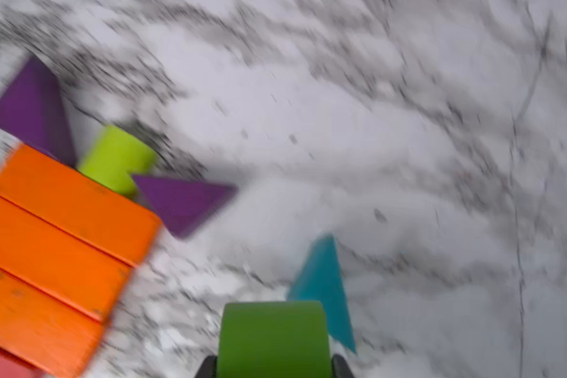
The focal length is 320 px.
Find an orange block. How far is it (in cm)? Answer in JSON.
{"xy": [38, 183], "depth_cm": 17.6}
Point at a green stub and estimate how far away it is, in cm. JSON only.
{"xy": [274, 372], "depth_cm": 8.2}
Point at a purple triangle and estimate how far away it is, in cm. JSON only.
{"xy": [185, 203], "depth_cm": 16.7}
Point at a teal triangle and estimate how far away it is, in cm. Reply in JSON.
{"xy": [319, 283], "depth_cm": 16.6}
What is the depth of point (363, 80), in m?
0.225
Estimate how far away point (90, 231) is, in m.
0.173
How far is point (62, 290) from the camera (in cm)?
16.7
